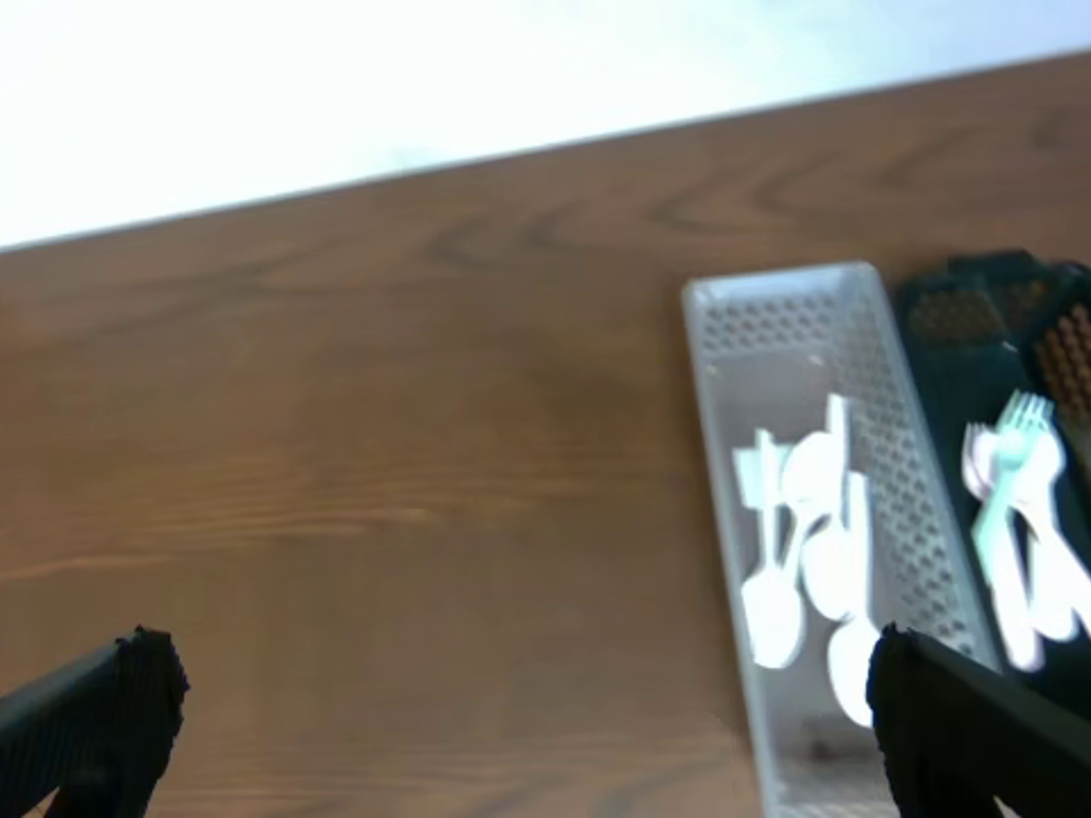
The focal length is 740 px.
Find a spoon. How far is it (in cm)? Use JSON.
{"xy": [846, 671], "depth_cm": 47.0}
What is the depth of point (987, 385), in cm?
53.2
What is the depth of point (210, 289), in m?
0.696
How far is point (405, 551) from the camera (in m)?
0.551
